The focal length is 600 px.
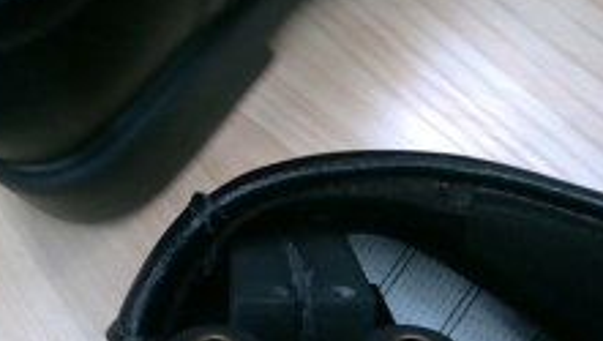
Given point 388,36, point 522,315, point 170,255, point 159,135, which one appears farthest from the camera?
point 388,36

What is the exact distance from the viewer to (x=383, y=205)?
0.426 feet

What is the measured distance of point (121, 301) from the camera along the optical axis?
184 mm

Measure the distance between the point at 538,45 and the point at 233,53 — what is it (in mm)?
86

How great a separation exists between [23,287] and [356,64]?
0.135 meters

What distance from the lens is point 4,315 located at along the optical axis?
0.193m

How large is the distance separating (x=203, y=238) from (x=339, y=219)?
0.036m

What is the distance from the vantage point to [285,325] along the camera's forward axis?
0.271 ft

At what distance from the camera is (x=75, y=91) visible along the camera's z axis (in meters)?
0.142

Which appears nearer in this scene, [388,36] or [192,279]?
[192,279]

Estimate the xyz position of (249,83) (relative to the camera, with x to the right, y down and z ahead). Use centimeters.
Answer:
(-1.7, -2.8, 19.5)

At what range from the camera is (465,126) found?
0.176 m

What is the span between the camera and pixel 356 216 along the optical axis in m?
0.136

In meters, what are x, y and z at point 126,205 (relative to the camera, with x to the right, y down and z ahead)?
(-0.058, 0.012, 0.190)

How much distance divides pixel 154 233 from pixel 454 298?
94 mm

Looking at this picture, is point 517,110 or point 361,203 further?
point 517,110

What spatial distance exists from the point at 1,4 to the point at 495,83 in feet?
0.429

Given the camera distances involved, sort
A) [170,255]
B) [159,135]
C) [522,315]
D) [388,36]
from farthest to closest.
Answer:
[388,36] > [159,135] > [522,315] > [170,255]

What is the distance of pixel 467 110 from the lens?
177mm

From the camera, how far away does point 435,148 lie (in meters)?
0.176

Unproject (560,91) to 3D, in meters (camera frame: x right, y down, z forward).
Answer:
(0.070, -0.021, 0.173)

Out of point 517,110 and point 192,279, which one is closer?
point 192,279

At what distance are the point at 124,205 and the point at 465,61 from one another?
0.114 metres
